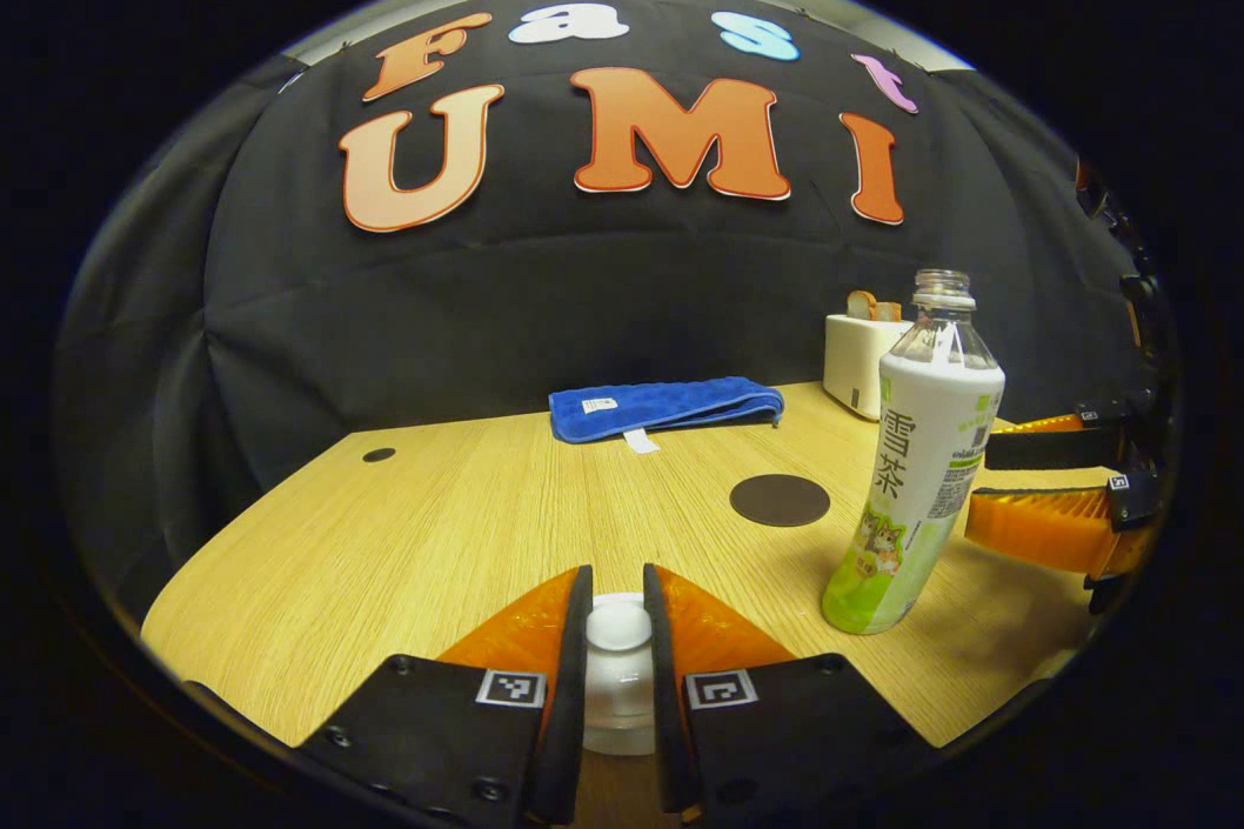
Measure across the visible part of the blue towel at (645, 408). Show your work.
True size ≈ 36.0 cm
Opposite edges: (550, 418), (781, 396)
Size in pixels = √((781 - 550)² + (418 - 396)²) = 232 px
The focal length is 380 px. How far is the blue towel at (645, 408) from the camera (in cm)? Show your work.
Distance = focal length · true size / size in pixels = 380 · 36.0 / 232 = 59.0 cm
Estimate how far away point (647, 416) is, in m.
0.558
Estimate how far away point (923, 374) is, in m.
0.115
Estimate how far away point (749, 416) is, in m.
0.554
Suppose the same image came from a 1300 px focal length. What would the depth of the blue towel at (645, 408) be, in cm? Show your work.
Distance = focal length · true size / size in pixels = 1300 · 36.0 / 232 = 201.7 cm
